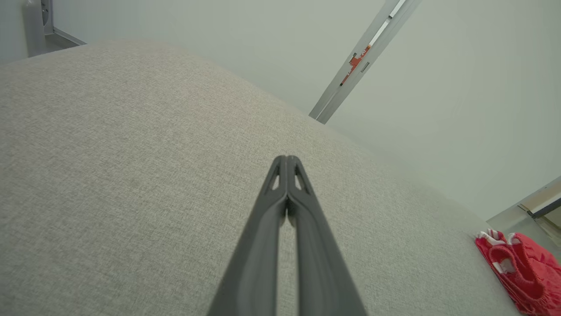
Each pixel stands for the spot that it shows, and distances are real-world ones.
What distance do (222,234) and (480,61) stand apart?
0.88 metres

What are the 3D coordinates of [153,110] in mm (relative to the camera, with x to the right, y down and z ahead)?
(-150, -49, 253)

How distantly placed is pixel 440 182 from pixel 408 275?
83.1 centimetres

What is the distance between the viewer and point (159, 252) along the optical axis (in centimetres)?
16.1

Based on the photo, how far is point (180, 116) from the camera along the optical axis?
0.27m

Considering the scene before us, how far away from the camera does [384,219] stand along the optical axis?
315mm

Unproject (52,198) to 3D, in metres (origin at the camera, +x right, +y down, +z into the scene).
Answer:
(-0.168, 0.035, 0.150)

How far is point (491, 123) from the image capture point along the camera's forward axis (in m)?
0.73

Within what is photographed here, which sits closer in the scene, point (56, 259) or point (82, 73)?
point (56, 259)

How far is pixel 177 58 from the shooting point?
38.0 cm

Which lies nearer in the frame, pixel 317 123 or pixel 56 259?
pixel 56 259

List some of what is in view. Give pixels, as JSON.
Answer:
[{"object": "garment", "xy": [521, 271]}]

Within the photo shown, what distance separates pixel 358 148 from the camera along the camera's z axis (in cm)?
47.3

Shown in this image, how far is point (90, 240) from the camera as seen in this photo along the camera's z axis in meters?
0.15

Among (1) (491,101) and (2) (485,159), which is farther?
(2) (485,159)

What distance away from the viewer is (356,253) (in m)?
0.24

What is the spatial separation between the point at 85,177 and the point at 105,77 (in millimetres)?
155

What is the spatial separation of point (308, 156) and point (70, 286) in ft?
0.93
